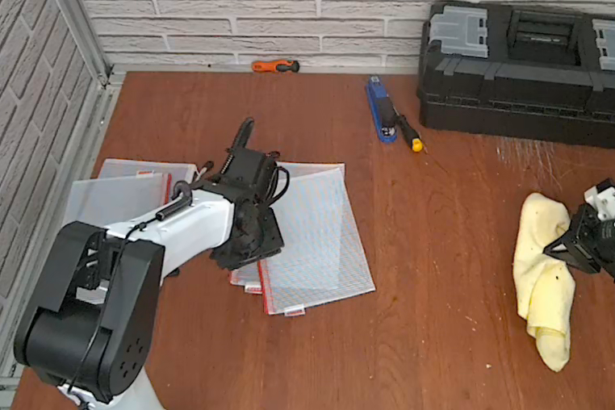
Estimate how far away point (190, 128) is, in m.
1.136
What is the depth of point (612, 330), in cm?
89.3
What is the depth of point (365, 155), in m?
1.095
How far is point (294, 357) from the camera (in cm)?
86.5
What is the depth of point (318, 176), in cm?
106.7
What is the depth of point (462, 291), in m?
0.930
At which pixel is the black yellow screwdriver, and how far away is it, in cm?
(415, 143), 108.7 cm
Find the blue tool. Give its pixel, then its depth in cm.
(386, 120), 109.1 cm
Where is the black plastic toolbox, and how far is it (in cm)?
(568, 81), 98.7 cm
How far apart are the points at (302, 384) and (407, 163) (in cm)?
42.8
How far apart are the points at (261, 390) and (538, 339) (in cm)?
40.4
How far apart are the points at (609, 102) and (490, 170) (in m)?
0.235
